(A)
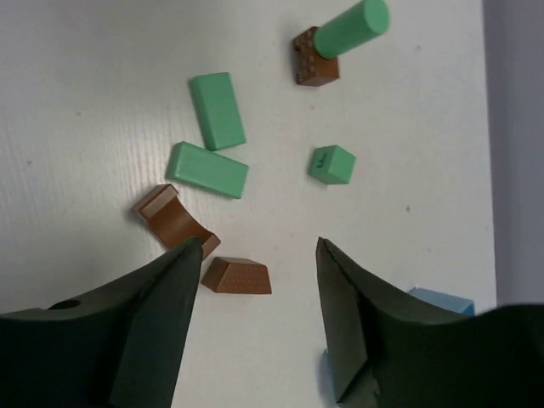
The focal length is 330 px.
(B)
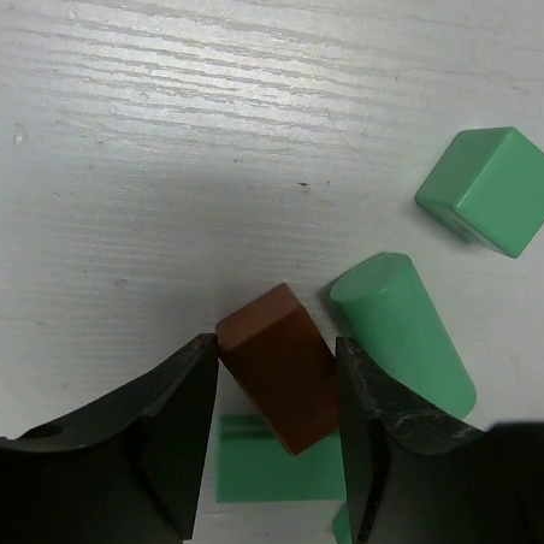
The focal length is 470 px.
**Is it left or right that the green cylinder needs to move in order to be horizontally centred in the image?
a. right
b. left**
b

